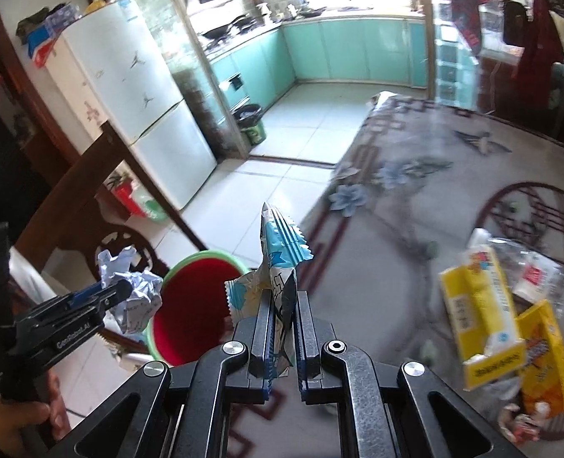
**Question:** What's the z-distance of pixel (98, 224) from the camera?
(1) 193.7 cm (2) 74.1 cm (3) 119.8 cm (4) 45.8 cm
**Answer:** 4

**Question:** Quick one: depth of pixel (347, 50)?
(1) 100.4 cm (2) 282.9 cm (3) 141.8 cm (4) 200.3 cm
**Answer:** 4

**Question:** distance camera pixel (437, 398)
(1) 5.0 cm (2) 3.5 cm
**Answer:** 1

